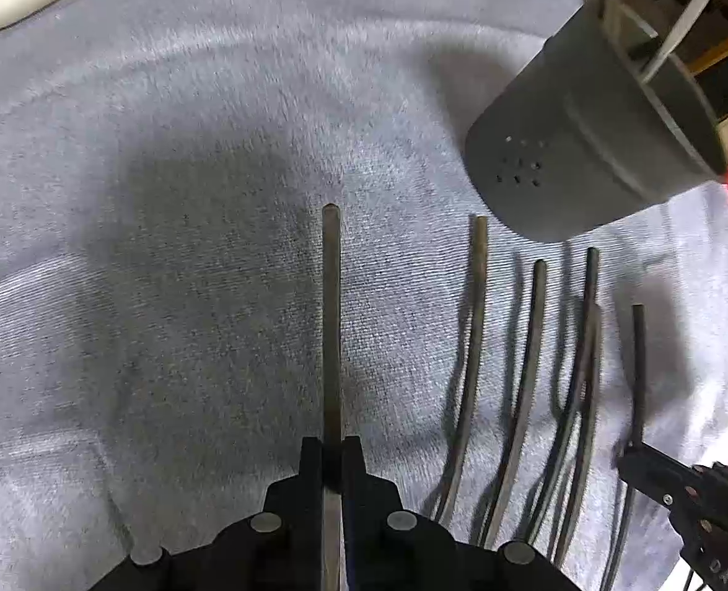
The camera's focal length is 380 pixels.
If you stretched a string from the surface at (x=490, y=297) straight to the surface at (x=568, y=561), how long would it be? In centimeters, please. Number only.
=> 15.2
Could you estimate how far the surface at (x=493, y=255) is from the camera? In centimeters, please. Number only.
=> 16.0
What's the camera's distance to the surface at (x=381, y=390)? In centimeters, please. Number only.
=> 13.7
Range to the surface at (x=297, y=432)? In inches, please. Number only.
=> 5.0
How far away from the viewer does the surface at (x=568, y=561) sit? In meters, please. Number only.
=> 0.147
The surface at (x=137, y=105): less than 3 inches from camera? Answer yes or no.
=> no
